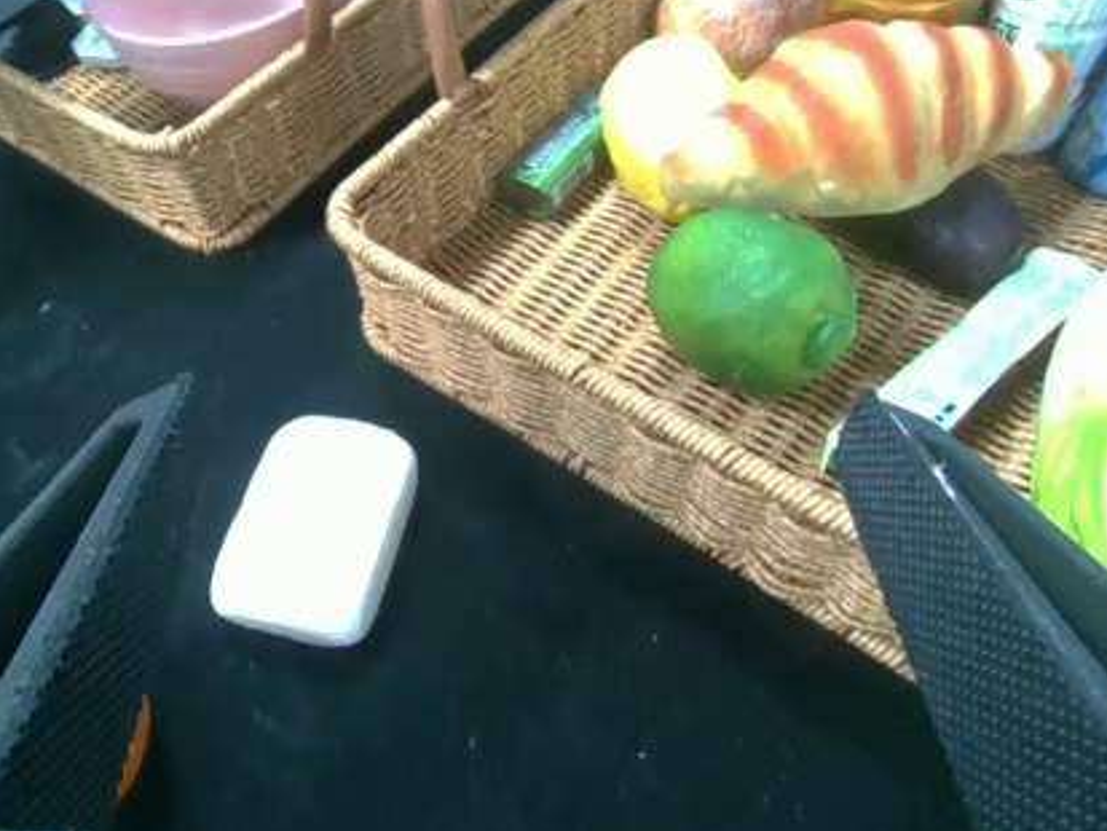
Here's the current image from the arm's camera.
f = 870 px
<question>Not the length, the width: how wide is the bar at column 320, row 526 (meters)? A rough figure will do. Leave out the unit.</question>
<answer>0.06</answer>
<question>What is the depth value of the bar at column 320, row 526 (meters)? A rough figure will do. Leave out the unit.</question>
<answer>0.32</answer>
